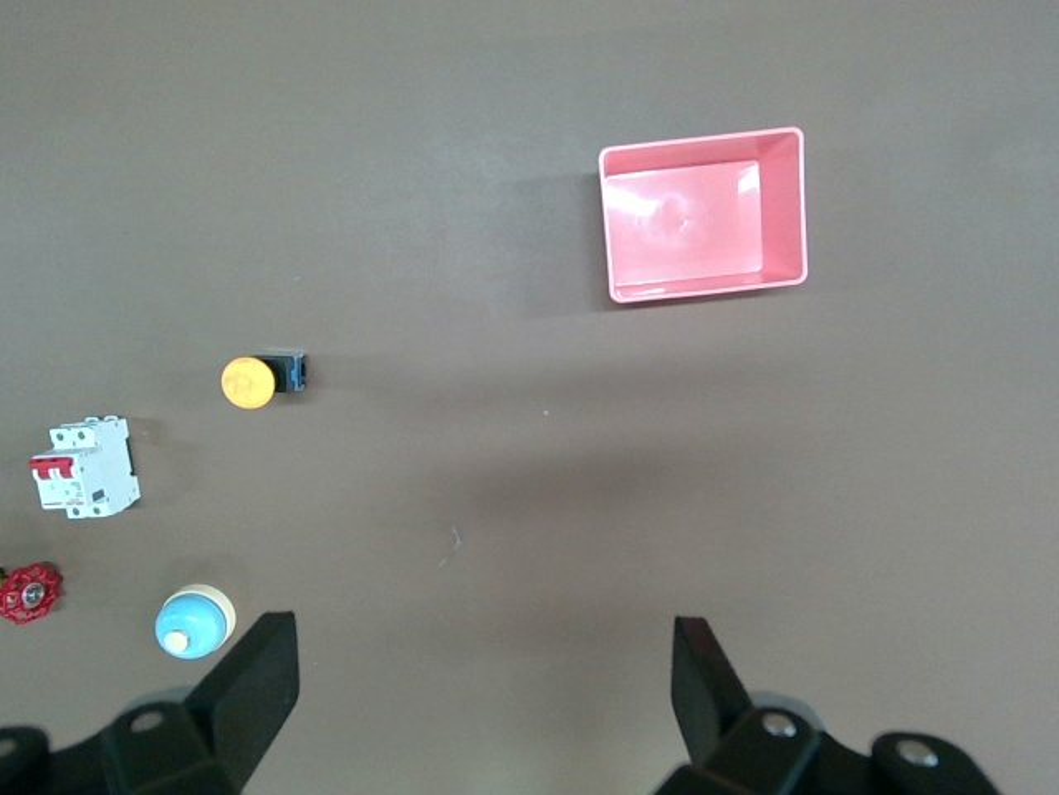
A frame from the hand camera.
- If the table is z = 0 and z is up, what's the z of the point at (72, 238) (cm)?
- 0.0 cm
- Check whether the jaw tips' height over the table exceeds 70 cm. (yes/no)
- No
